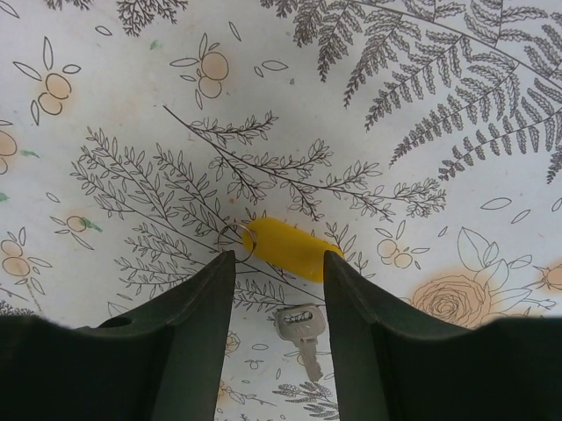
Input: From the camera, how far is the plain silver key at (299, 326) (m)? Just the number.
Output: 0.176
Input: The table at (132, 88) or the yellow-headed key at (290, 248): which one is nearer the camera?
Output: table
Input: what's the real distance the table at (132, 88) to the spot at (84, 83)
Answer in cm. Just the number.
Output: 1.8
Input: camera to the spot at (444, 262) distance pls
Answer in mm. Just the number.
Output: 159
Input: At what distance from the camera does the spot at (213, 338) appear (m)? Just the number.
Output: 0.103
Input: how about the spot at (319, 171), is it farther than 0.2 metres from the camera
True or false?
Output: False.
